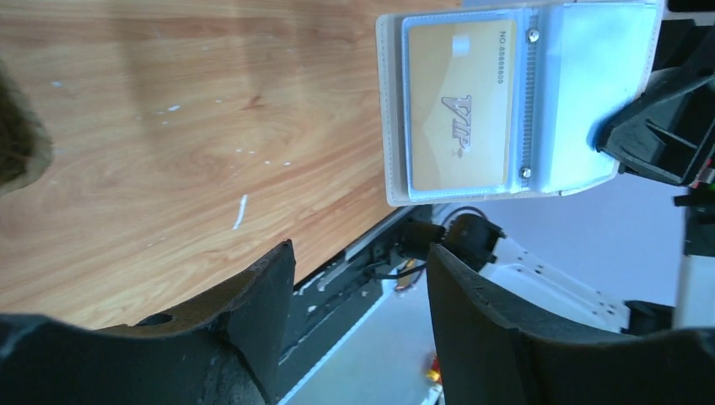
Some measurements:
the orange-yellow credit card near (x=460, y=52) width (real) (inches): 2.1
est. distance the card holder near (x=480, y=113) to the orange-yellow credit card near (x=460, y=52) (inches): 1.3
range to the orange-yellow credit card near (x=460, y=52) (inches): 7.4
